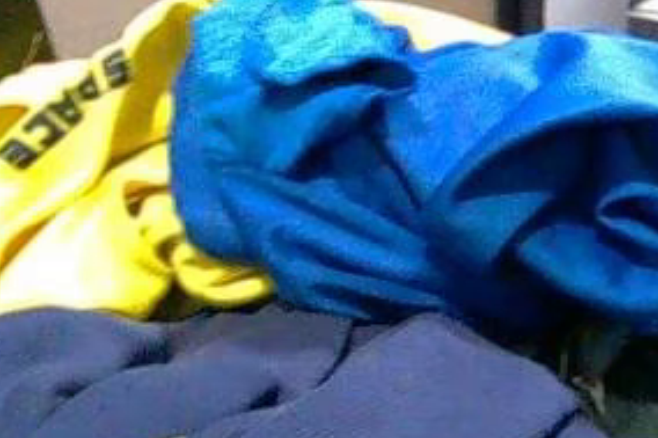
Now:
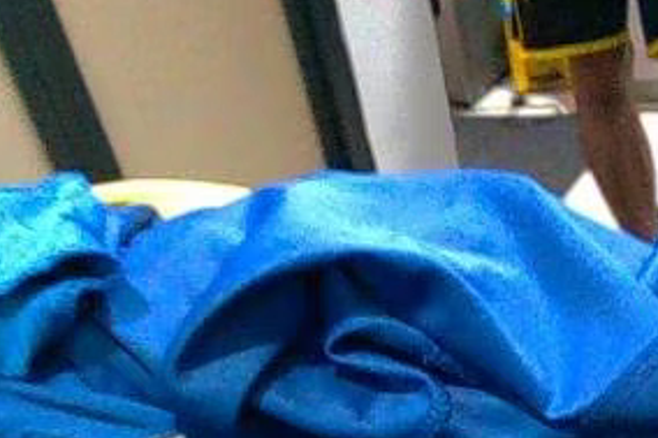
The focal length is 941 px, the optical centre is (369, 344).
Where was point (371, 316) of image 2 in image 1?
[653, 186]
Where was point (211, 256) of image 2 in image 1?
[500, 92]
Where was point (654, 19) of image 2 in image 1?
out of view
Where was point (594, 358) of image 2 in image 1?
out of view
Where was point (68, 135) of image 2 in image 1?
out of view
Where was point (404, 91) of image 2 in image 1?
out of view
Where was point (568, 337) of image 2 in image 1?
out of view
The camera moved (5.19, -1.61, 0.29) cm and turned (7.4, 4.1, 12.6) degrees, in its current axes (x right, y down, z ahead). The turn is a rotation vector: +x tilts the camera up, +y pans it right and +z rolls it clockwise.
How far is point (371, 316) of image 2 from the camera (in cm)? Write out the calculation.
Match in image 1: (653, 186)
Lens distortion: small
Without the rotation = (653, 186) rotated by (-7.4, -4.1, -12.6) degrees = (551, 261)
Shift in x = 551 - 371 = 180 px
Pixels from centre = 551 - 369 = 182 px
Depth = (focal length * move right - pixels from centre * move ahead) / shift = (941 * 5.19 - 182 * 0.29) / 180 = (4883.79 - 52.78) / 180 = 4831.01 / 180 = 26.8 cm
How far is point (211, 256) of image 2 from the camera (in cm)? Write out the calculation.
Match in image 1: (500, 92)
Lens distortion: small
Without the rotation = (500, 92) rotated by (-7.4, -4.1, -12.6) degrees = (387, 204)
Shift in x = 387 - 211 = 176 px
Pixels from centre = 387 - 369 = 18 px
Depth = (focal length * move right - pixels from centre * move ahead) / shift = (941 * 5.19 - 18 * 0.29) / 176 = (4883.79 - 5.22) / 176 = 4878.57 / 176 = 27.7 cm
